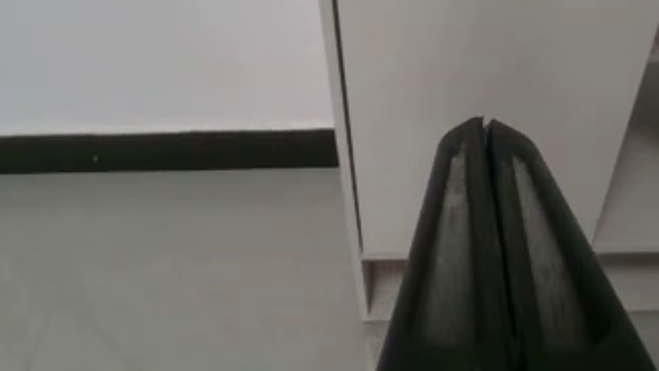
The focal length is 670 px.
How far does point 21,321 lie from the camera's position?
2.825ft

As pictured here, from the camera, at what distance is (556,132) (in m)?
0.544

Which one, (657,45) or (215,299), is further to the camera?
(215,299)

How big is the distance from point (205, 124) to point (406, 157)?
43.2cm

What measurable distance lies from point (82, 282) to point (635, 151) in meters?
0.695

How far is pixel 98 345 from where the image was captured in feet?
2.706

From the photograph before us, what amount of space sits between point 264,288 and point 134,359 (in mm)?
163

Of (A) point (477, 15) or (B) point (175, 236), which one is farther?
(B) point (175, 236)

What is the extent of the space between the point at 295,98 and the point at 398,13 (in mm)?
438

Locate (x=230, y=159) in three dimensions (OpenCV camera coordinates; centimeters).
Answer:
(-13.4, -3.8, 95.9)

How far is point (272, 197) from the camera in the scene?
3.061 ft

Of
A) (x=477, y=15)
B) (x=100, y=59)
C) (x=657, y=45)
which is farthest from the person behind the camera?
(x=100, y=59)

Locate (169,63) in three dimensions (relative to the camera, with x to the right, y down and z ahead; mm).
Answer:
(-193, -151, 859)

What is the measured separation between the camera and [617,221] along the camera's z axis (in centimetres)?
69.8

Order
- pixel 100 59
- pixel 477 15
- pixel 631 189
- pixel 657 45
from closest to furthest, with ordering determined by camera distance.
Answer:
pixel 477 15, pixel 657 45, pixel 631 189, pixel 100 59

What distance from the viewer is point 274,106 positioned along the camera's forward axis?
2.946ft

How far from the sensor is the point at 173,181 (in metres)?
0.970

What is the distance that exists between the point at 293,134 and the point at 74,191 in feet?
1.025

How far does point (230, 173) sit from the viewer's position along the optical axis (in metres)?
0.971

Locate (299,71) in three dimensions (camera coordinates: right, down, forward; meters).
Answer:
(-0.036, -0.144, 0.856)

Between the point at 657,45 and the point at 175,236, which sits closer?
the point at 657,45

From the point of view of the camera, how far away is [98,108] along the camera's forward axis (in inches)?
36.26

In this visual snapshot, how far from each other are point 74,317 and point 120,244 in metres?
0.107
